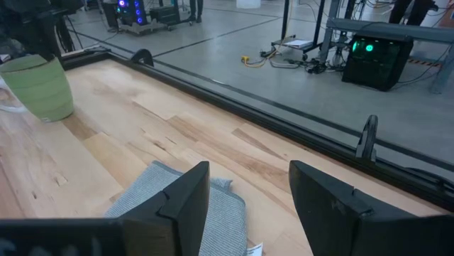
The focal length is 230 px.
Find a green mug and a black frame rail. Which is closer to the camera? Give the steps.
Green mug: at (33, 77), depth ≈ 37.8 cm
Black frame rail: at (416, 181), depth ≈ 27.3 cm
Comparison: 27.3 < 37.8
Closer to the camera: black frame rail
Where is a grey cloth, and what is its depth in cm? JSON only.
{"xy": [224, 242], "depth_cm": 22.4}
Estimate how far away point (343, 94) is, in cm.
223.4
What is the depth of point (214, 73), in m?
2.76
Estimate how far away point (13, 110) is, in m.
0.47
